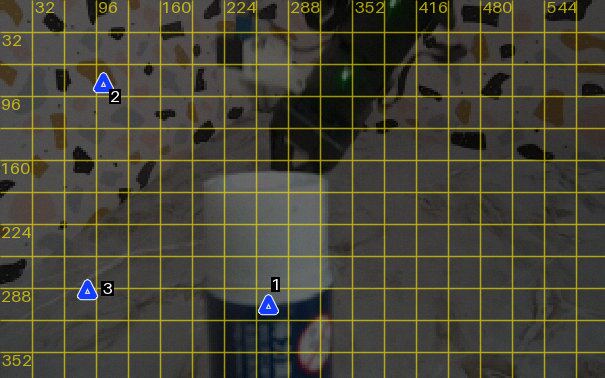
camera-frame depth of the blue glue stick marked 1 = 6.7cm
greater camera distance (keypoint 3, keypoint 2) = keypoint 2
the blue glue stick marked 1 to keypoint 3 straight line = 51.5cm
